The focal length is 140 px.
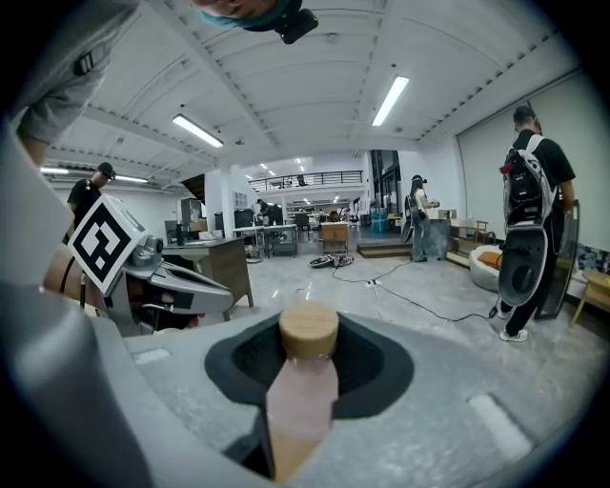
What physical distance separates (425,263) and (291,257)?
2939 millimetres

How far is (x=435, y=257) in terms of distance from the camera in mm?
2410

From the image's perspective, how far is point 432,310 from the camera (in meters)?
1.03

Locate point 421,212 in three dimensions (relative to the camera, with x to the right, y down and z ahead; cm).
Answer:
(203.2, -48.2, 215.5)

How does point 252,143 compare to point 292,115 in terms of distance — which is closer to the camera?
point 292,115

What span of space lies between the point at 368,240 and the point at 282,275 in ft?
9.16

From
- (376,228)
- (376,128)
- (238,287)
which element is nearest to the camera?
(238,287)

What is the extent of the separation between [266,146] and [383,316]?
14.324ft

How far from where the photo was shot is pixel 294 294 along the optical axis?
1700 mm

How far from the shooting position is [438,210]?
2.76 m

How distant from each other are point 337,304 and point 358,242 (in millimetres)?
2695

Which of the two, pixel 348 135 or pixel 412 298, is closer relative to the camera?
pixel 412 298

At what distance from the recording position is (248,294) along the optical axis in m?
1.42

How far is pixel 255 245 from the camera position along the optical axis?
3862 millimetres

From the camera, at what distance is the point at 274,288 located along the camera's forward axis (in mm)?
1909

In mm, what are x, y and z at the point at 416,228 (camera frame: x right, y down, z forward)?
(2061, -205, 2363)

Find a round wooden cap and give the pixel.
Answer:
[309, 331]

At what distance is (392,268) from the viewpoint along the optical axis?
7.450ft
